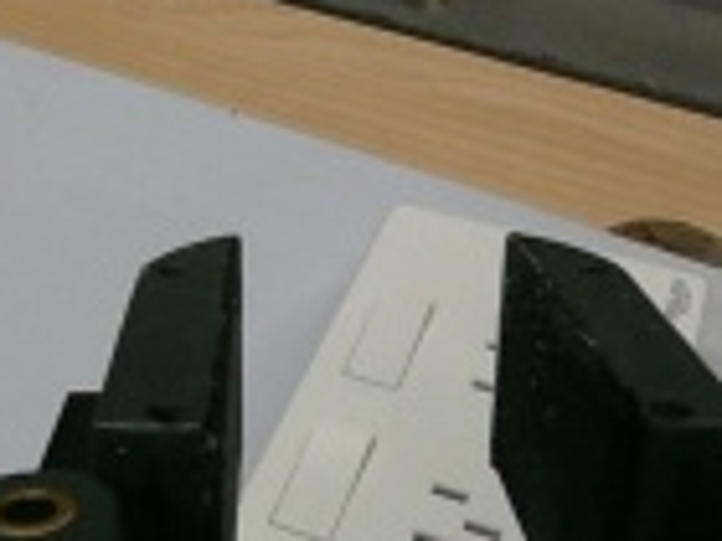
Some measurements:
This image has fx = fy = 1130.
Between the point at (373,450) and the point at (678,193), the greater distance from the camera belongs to the point at (678,193).
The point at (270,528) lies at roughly 9.3 inches from the camera.
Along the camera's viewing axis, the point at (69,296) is 12.6 inches out.
